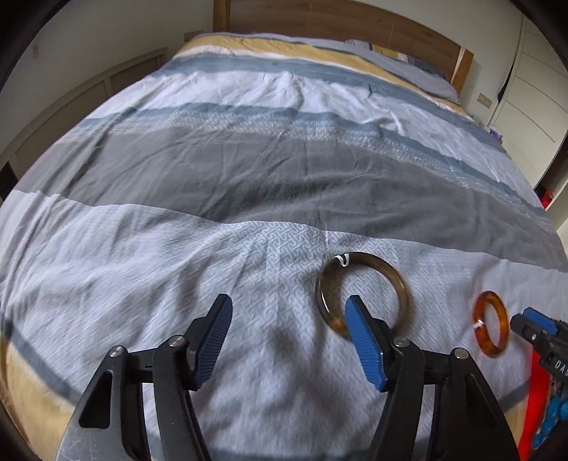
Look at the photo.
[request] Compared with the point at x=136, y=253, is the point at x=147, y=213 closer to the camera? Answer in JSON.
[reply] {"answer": false}
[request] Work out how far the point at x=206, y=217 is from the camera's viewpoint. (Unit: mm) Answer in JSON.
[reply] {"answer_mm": 178}
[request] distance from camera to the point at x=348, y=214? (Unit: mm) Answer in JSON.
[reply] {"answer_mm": 198}
